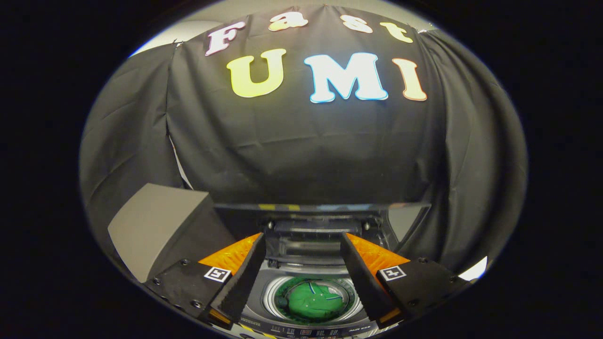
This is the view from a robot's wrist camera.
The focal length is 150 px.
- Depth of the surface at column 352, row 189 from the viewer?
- 79.0 cm
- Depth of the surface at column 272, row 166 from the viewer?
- 78.6 cm
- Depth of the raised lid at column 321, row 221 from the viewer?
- 21.1 cm
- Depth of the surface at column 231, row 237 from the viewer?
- 32.1 cm
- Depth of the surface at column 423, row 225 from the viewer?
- 73.9 cm
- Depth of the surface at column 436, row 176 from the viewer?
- 66.5 cm
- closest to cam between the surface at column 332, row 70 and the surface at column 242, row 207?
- the surface at column 242, row 207
